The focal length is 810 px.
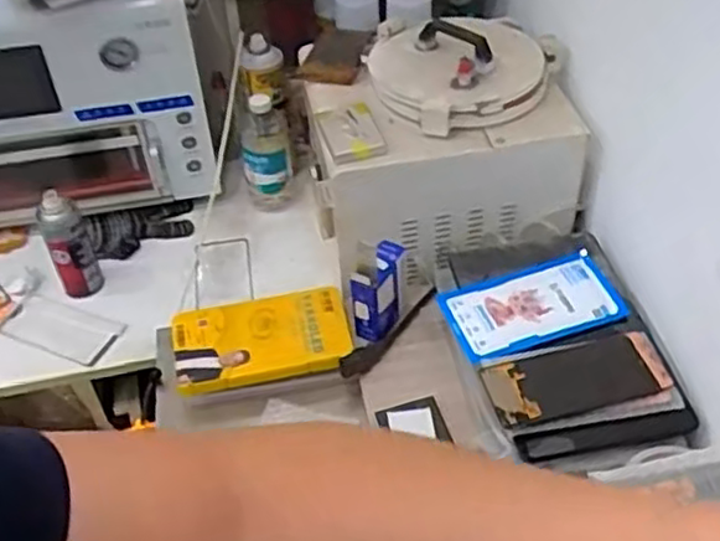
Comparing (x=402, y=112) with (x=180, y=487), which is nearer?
(x=180, y=487)

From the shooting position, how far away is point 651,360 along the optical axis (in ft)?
2.582

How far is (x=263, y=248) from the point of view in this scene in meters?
1.123

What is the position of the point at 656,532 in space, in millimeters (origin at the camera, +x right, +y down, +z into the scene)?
(108, 96, 294)

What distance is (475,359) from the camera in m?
0.812

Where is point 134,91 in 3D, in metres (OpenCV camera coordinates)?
(-0.284, -0.225, 1.024)

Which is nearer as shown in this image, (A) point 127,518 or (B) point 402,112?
(A) point 127,518

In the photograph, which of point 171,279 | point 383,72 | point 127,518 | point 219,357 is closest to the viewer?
point 127,518

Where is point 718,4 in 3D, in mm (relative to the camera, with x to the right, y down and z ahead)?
(449, -334, 1008)

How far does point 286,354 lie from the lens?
0.876 m

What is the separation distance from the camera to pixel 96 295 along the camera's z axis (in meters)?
1.043

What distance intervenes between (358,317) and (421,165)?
180mm

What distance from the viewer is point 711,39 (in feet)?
3.400

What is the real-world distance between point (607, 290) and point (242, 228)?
0.516 meters

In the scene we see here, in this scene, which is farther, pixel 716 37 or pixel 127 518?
pixel 716 37

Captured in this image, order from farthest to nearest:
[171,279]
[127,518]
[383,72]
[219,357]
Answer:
[171,279] → [383,72] → [219,357] → [127,518]

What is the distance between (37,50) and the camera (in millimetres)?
951

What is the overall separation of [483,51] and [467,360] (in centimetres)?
38.0

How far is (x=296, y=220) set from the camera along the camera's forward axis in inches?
44.31

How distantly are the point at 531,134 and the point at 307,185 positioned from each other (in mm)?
414

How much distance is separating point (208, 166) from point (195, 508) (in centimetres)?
85.3

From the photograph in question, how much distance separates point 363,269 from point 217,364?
187 millimetres

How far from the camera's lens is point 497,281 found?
882 millimetres
